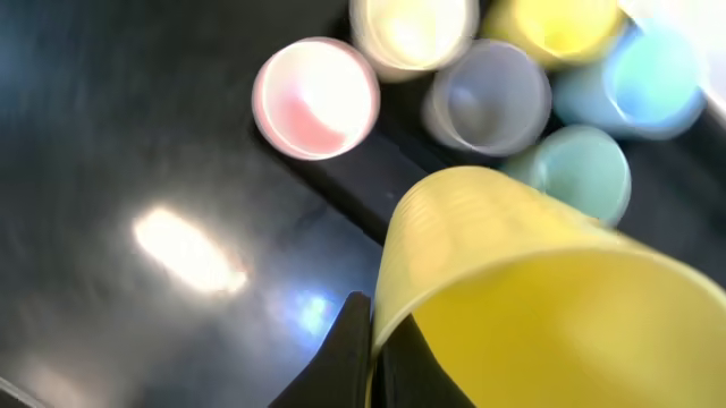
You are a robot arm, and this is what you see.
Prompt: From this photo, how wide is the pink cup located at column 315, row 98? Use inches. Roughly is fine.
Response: roughly 3in

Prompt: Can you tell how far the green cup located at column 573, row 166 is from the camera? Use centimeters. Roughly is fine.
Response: roughly 27cm

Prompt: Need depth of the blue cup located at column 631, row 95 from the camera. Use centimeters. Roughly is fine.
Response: roughly 27cm

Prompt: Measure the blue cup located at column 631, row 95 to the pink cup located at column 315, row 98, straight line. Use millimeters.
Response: roughly 237mm

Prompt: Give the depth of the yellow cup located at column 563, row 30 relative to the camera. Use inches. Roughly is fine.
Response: roughly 10in

